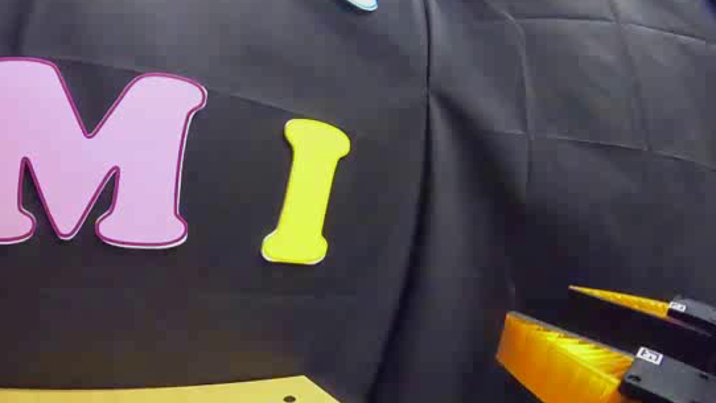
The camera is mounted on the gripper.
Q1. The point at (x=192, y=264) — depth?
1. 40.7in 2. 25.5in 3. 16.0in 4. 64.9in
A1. 2. 25.5in

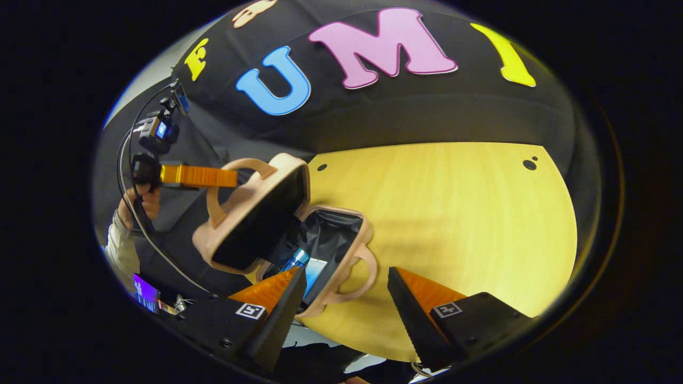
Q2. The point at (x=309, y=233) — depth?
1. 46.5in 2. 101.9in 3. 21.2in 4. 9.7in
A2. 3. 21.2in

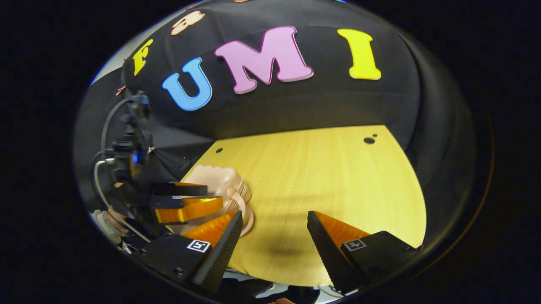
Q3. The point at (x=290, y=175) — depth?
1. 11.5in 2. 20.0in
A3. 2. 20.0in

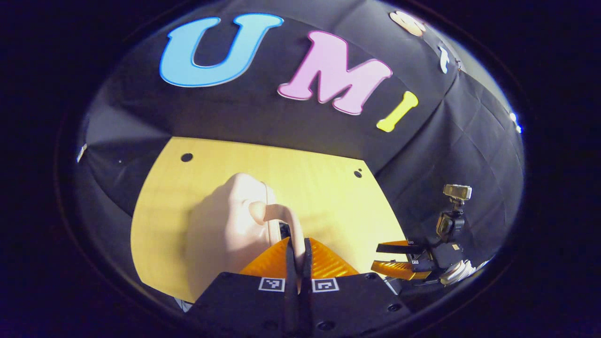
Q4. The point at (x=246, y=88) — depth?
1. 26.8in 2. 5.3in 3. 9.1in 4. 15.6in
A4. 4. 15.6in

